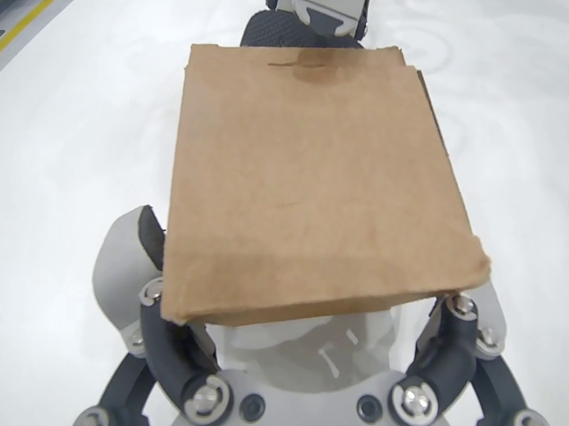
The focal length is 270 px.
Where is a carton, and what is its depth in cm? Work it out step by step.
Location: (308, 179)
Edge pixels: (172, 184), (458, 188)
Size in the image = √((458 - 172)² + (188 - 184)²) = 286 px
Actual size ≈ 8.5 cm
Distance = focal length · actual size / size in the image = 270 · 8.5 / 286 = 8.0 cm
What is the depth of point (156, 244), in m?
0.089
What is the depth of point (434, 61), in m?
0.240
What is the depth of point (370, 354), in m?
0.130
